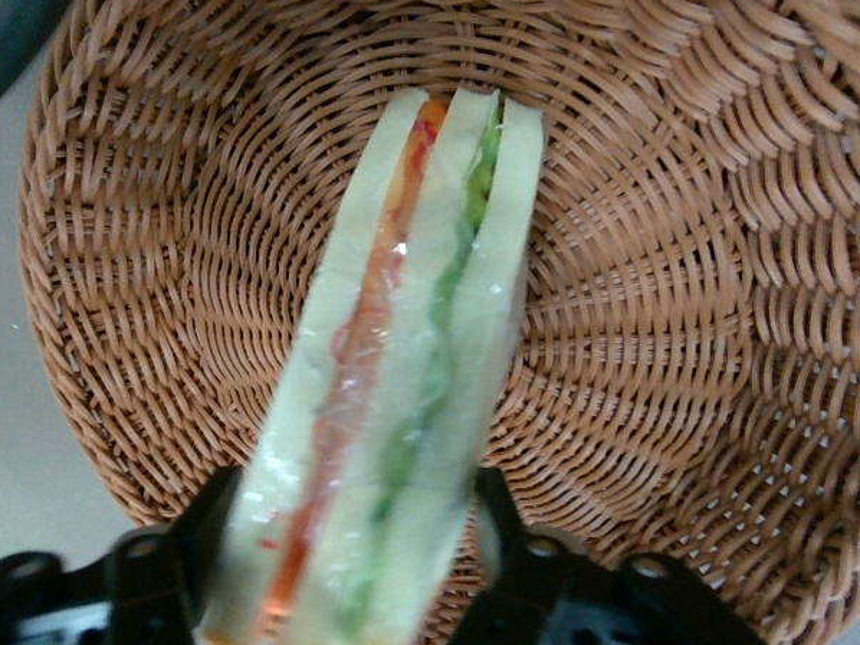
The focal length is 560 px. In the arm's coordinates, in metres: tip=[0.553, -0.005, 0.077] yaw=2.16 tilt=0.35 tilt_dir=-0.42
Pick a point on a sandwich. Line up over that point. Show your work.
Sandwich: at (400, 373)
Where the gripper would land: (362, 487)
Error right in the image ≈ 0.017 m
Error up in the image ≈ 0.047 m
Image right, in the arm's axes = (cos(yaw), sin(yaw)) = (cos(2.16), sin(2.16)) = (-0.556, 0.831)
Image up, in the arm's axes = (-sin(yaw), cos(yaw)) = (-0.831, -0.556)
Move = error right × image right + error up × image up = 0.017 × (-0.556, 0.831) + 0.047 × (-0.831, -0.556) = (-0.049, -0.012) m
Goal = tip + move = (0.553, -0.005) + (-0.049, -0.012) = (0.504, -0.017) m
Length of the move = √((-0.049)² + (-0.012)²) = 0.050 m
Lined up before the move (within 0.02 m)? 0.050 ≥ 0.02, so no
